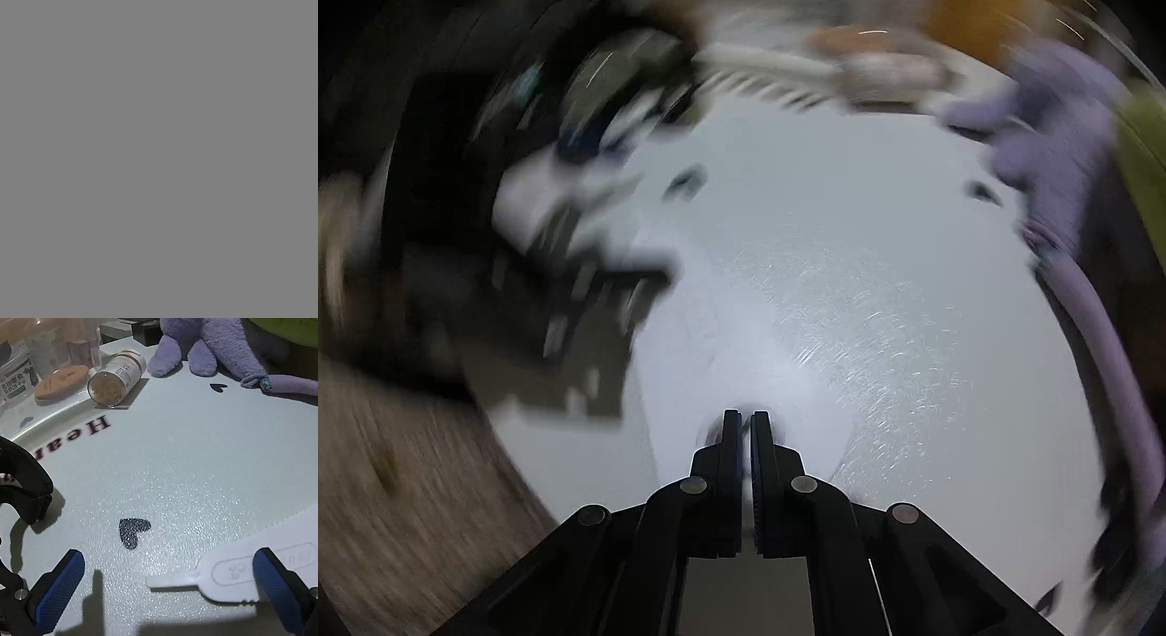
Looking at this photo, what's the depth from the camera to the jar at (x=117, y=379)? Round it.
About 20 cm.
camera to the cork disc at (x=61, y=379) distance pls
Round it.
The depth is 27 cm.
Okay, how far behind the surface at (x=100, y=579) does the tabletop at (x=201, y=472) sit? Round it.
The tabletop at (x=201, y=472) is farther by 4 cm.
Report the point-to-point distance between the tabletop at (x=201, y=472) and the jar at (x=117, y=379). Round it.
approx 14 cm
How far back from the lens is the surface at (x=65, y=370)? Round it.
Somewhere near 30 cm.
